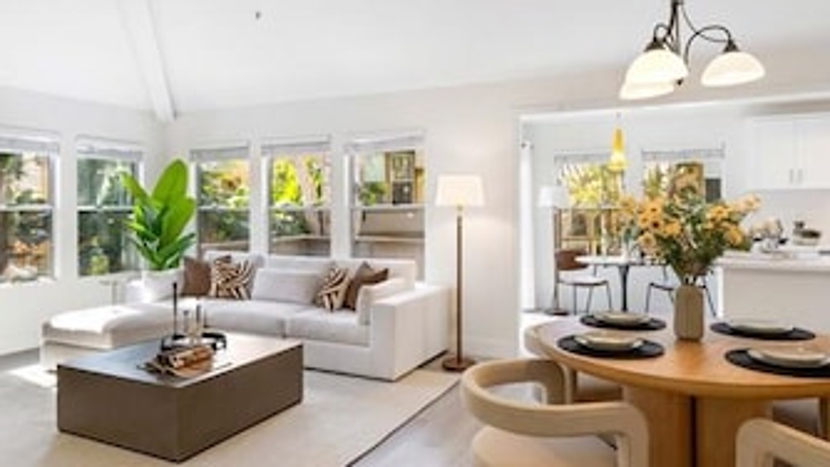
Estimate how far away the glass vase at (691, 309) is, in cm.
243.0
